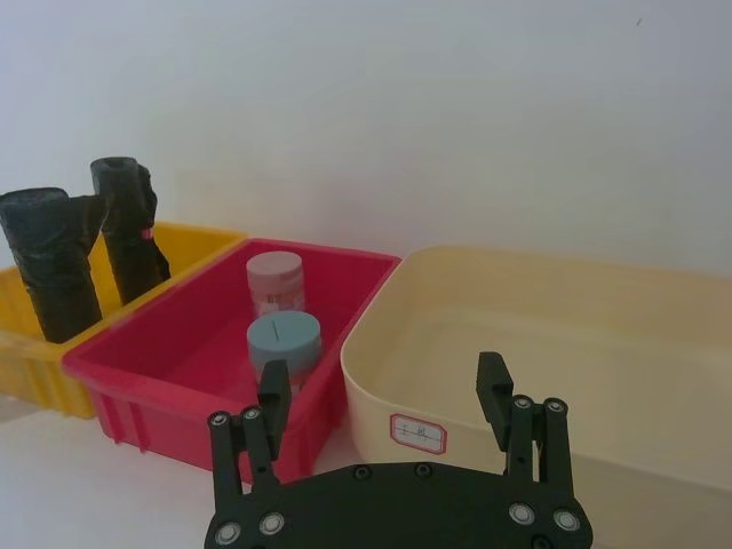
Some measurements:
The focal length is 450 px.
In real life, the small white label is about 3.2 centimeters long.
